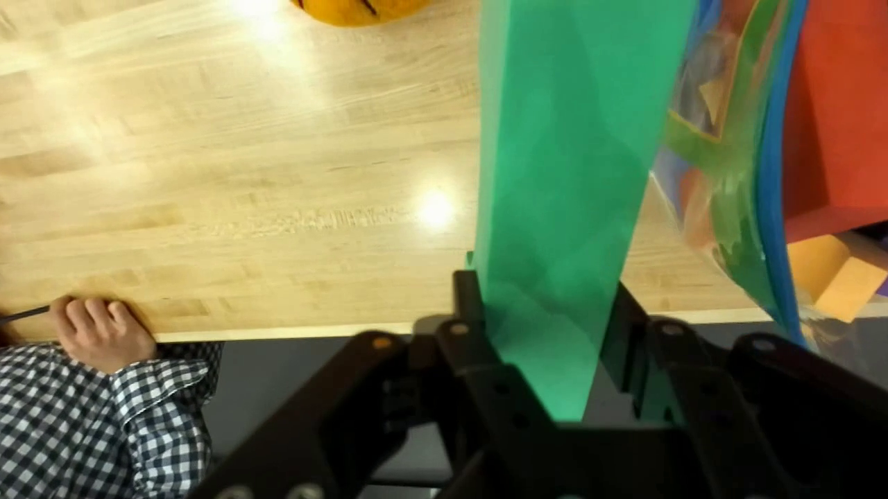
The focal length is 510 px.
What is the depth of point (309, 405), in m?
0.096
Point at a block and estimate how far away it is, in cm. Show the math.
Location: (837, 262)
Edge pixels: (809, 296), (860, 235)
Apparent size = √((860 - 809)² + (296 - 235)²) = 80 px
True size ≈ 4.4 cm
Distance = focal length × true size / apparent size = 510 × 4.4 / 80 = 28.1 cm
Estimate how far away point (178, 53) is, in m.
0.438
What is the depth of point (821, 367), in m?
0.111
